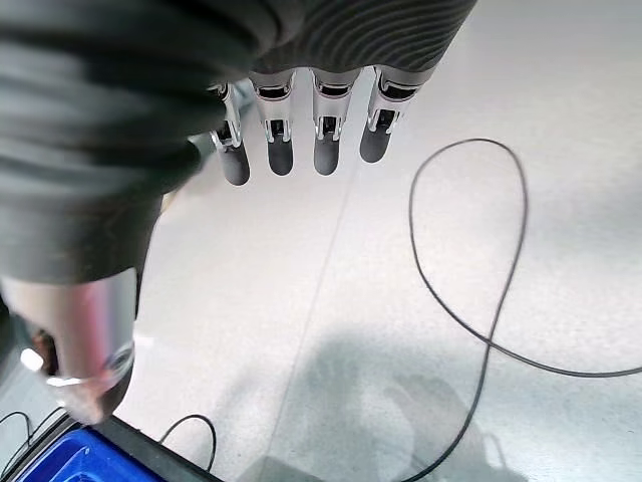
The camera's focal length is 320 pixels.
Depth comparison of point (197, 413) and point (467, 363): the farther is point (197, 413).
Point (170, 398) lies at roughly 75.0 centimetres from the camera.
In this image, the depth of point (286, 442) is roughly 55.4 centimetres.
The camera depth at point (604, 327) is 41.9 centimetres.
